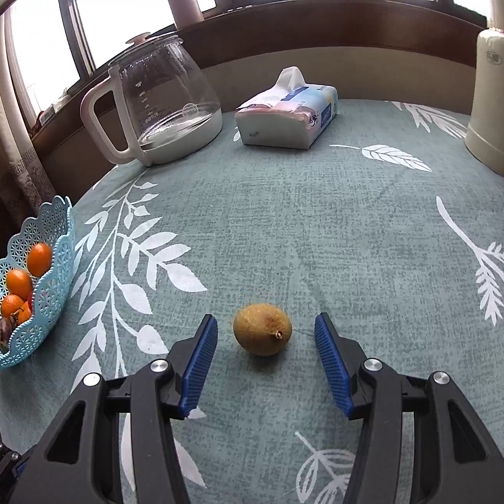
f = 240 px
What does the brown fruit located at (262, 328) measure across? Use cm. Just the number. 2.9
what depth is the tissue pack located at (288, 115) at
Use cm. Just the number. 22.1
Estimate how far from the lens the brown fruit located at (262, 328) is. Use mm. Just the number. 109
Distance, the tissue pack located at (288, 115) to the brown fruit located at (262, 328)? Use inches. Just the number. 8.5
